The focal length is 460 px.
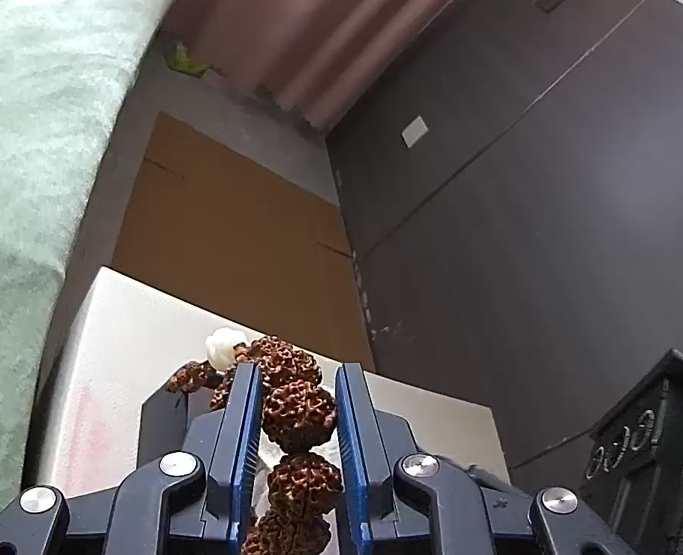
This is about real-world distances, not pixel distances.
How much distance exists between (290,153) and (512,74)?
0.779 metres

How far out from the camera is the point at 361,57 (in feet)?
4.836

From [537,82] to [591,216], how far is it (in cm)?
43.0

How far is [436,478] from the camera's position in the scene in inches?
3.02

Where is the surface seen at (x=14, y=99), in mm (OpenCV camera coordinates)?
(-263, -144, 286)

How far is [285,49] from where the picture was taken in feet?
4.553

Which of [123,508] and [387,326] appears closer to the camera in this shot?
[123,508]

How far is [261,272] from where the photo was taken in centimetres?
108.0

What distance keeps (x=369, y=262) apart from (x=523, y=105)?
1.999 feet

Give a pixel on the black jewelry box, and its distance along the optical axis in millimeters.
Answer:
[161, 415], 209 millimeters

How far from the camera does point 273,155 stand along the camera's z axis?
144.3cm

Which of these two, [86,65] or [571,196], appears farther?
[571,196]

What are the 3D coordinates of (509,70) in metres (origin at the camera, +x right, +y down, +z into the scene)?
(0.477, -0.561, 1.128)

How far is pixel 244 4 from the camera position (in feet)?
4.109

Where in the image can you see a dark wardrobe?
[593, 186]

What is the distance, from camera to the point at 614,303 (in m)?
0.739

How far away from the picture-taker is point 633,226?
75.1 centimetres

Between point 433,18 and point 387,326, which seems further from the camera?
point 433,18

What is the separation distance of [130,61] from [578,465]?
89.6cm
